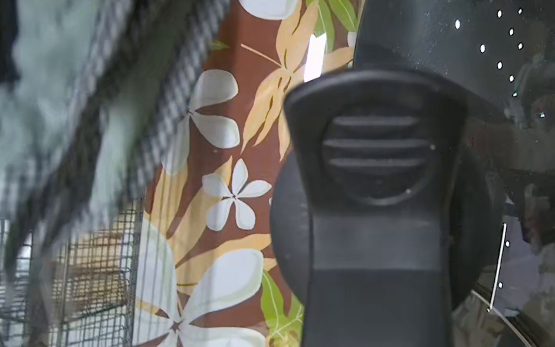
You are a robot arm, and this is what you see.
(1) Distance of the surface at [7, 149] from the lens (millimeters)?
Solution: The surface at [7, 149] sits about 123 millimeters away.
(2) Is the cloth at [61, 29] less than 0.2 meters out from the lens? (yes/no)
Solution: yes
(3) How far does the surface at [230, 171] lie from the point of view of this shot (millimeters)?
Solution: 606 millimeters.
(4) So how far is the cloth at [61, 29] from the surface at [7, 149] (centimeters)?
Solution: Roughly 3.4 centimeters.
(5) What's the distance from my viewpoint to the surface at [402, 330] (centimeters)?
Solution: Maybe 7.4 centimeters.
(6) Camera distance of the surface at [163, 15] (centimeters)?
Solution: 10.6 centimeters, roughly.
